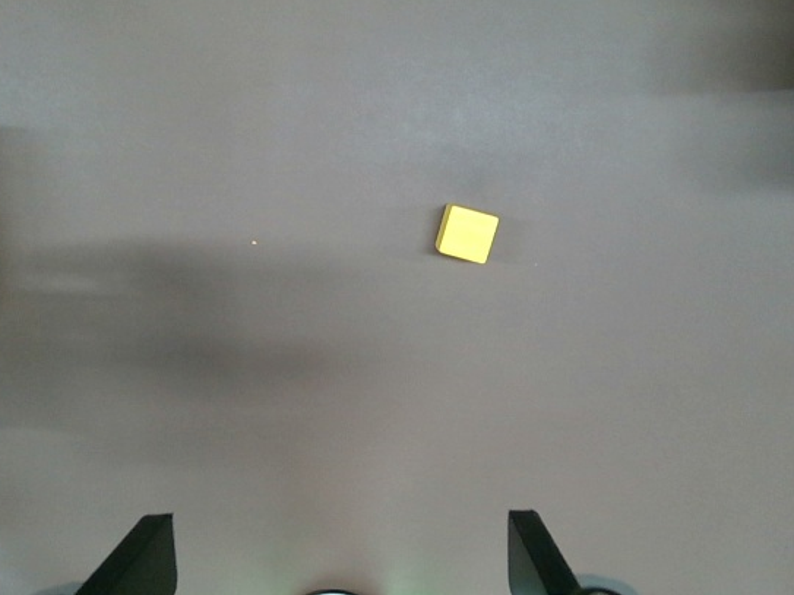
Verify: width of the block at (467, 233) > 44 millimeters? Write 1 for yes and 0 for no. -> 1
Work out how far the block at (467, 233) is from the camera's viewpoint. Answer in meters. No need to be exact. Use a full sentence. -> The estimated depth of the block at (467, 233) from the camera is 0.57 meters.
